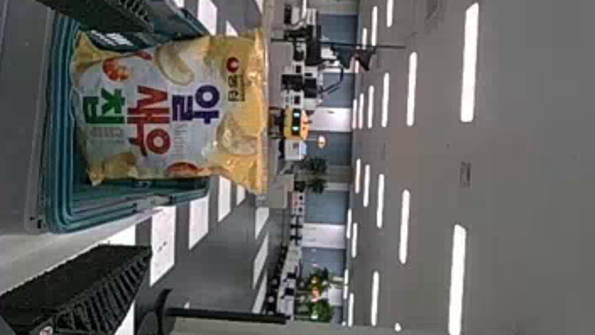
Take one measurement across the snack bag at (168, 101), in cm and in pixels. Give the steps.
Real span ≈ 15.0 cm
Opposite edges: (168, 45), (169, 177)
Span in pixels = √((169 − 168)² + (177 − 45)²) = 132 px
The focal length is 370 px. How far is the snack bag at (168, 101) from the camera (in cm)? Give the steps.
Depth = focal length × real span ÷ span in pixels = 370 × 15.0 ÷ 132 = 42.0 cm
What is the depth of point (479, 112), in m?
3.736
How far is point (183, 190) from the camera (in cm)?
42.0
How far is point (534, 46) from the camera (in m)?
2.838
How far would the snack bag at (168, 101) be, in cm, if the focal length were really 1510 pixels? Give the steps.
Depth = focal length × real span ÷ span in pixels = 1510 × 15.0 ÷ 132 = 171.6 cm
